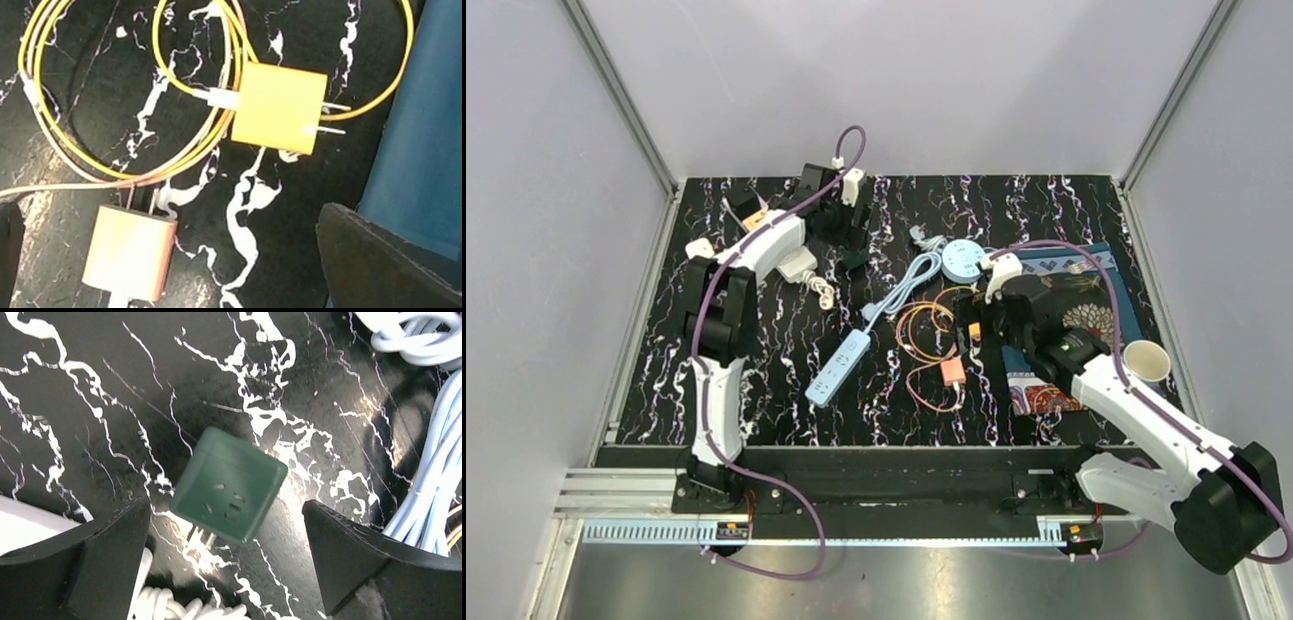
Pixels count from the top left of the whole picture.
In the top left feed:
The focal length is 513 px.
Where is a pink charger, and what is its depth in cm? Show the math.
Position in the image: (128, 253)
Opposite edges: (120, 296), (140, 212)
Apparent span = sqrt((140 - 120)**2 + (296 - 212)**2) = 86 px
Real span ~ 4.4 cm
Distance from the camera = focal length * real span / apparent span = 513 * 4.4 / 86 = 26.2 cm
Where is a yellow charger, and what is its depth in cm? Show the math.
Position in the image: (278, 106)
Opposite edges: (284, 149), (298, 70)
Apparent span = sqrt((298 - 284)**2 + (149 - 70)**2) = 80 px
Real span ~ 4.0 cm
Distance from the camera = focal length * real span / apparent span = 513 * 4.0 / 80 = 25.6 cm
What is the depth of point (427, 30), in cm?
26.9
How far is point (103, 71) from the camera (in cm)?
30.0
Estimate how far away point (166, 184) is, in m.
0.29
